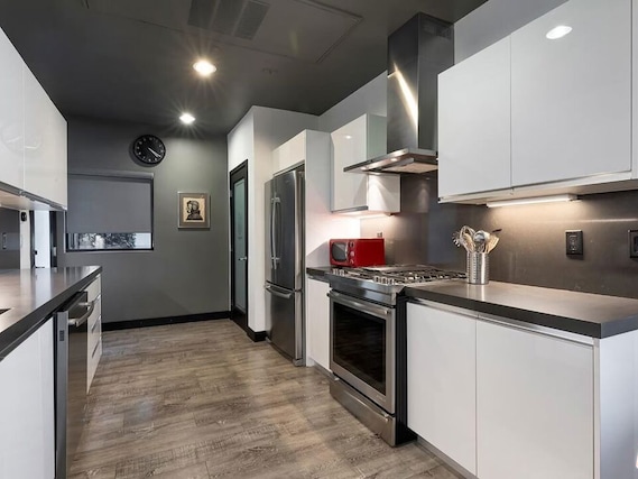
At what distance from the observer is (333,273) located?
8.78 ft

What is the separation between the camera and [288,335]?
11.5 feet

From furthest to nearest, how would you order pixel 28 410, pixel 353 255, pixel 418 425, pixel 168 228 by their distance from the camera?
1. pixel 168 228
2. pixel 353 255
3. pixel 418 425
4. pixel 28 410

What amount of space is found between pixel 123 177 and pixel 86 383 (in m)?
3.13

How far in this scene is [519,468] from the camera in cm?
141

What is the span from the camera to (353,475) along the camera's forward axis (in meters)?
1.83

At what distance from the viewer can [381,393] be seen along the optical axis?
212cm

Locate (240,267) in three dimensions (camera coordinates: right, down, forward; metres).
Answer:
(-1.01, 0.36, 4.87)

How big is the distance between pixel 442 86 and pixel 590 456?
5.96ft

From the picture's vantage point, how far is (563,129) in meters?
1.47

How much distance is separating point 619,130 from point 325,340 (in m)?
2.33

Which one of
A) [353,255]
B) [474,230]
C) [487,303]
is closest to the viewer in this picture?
[487,303]

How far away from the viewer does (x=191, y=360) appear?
355cm

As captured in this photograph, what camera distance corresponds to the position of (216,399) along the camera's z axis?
2.70 meters

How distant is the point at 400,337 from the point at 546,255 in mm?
871

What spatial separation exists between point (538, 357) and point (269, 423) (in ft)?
5.50

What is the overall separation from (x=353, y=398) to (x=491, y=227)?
4.55 feet

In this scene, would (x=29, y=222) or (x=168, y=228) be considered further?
(x=168, y=228)

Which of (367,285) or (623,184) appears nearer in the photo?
(623,184)

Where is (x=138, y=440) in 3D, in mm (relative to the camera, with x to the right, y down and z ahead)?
(-1041, 1160, 2189)

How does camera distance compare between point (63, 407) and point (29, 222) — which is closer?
point (63, 407)

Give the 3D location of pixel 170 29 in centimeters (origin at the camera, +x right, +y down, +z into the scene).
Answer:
(-101, -144, 259)

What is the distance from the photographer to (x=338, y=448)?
2.06 metres
